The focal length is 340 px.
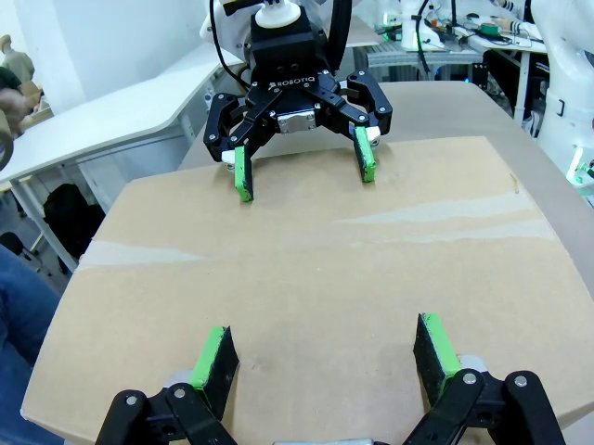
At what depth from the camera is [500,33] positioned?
53.16 inches

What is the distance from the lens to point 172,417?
89mm

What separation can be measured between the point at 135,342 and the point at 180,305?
0.116 feet

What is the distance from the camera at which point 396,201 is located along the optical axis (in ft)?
0.745

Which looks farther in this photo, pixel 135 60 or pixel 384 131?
pixel 135 60

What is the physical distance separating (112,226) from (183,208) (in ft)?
0.220

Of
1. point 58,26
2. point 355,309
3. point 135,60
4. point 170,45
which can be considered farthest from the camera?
point 170,45

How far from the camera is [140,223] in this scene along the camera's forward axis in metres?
0.255

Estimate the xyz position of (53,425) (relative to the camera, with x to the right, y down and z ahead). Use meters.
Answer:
(-0.128, 0.104, 0.121)

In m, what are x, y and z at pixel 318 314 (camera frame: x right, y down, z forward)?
(0.011, 0.045, 0.169)

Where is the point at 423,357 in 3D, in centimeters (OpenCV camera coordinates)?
(5.0, 5.1, 12.0)

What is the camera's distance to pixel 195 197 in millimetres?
271

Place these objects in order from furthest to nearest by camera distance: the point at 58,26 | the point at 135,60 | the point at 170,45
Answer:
the point at 170,45 > the point at 135,60 > the point at 58,26

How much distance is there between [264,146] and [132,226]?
0.316m

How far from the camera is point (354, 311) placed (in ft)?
0.548

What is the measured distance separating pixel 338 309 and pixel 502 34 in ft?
6.311

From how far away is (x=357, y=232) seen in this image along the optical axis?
21.1 cm

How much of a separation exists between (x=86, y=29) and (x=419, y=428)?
193.4 cm

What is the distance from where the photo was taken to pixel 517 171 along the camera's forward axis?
0.391m

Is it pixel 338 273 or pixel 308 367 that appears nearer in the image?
pixel 308 367

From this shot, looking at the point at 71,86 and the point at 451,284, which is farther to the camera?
the point at 71,86

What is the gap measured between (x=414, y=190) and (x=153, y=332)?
0.196m

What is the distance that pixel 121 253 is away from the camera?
0.755ft
